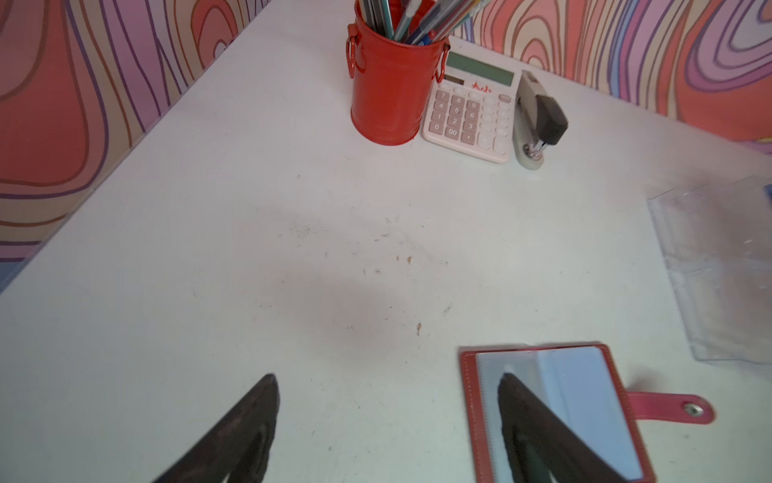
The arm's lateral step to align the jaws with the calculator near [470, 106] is 11.1 cm to the right.
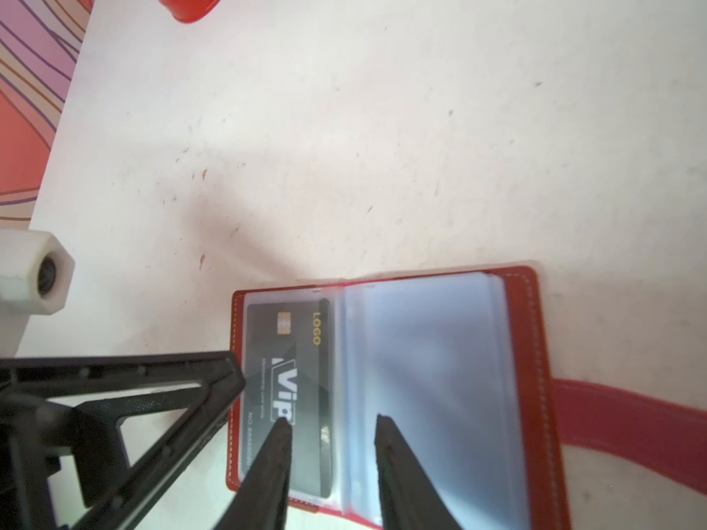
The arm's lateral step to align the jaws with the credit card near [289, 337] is 2.4 cm to the left.
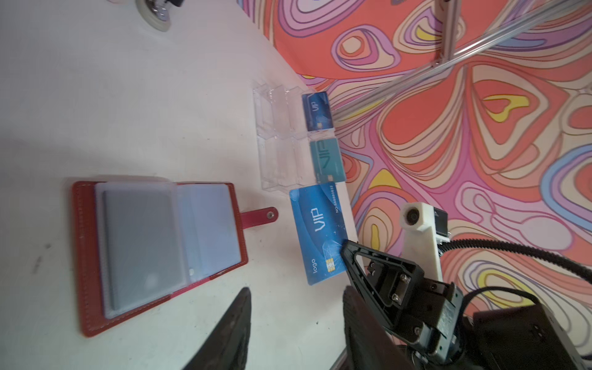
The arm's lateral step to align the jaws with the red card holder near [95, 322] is 13.8 cm to the left.
